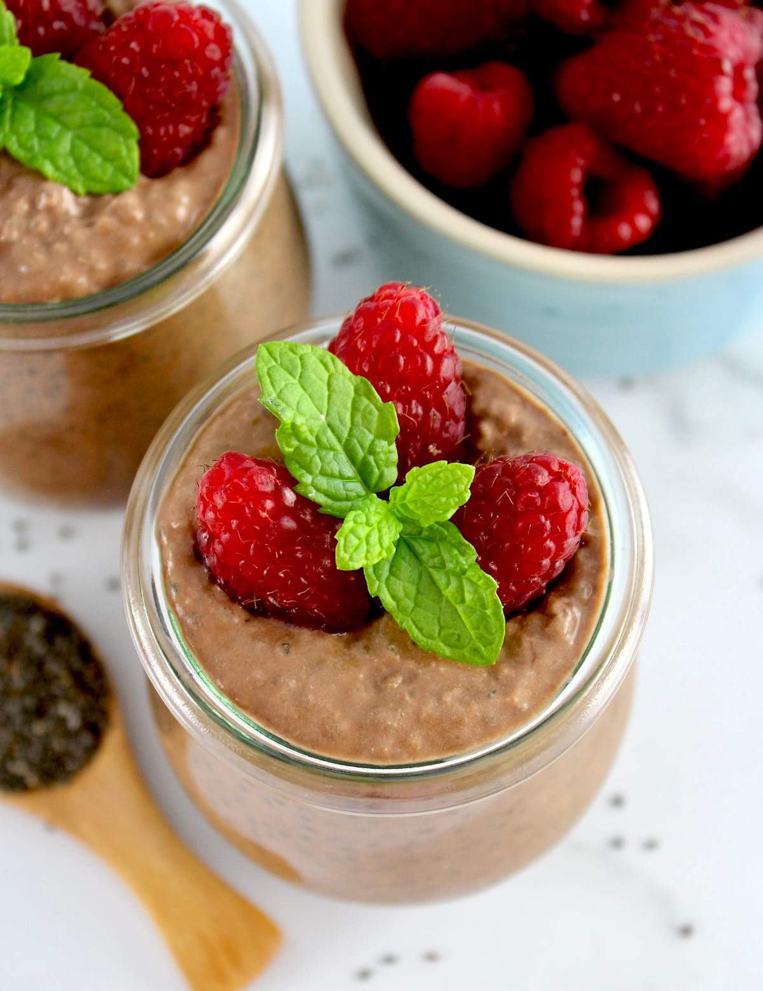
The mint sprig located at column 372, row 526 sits twenty-one centimetres from the camera.
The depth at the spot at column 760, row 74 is twenty-eight centimetres.
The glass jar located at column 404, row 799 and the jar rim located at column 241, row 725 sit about two centimetres from each other.
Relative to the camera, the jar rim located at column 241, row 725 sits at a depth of twenty-two centimetres.
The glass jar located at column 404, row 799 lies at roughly twenty-two centimetres from the camera.
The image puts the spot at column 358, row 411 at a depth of twenty-one centimetres.
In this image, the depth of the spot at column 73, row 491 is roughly twenty-nine centimetres.
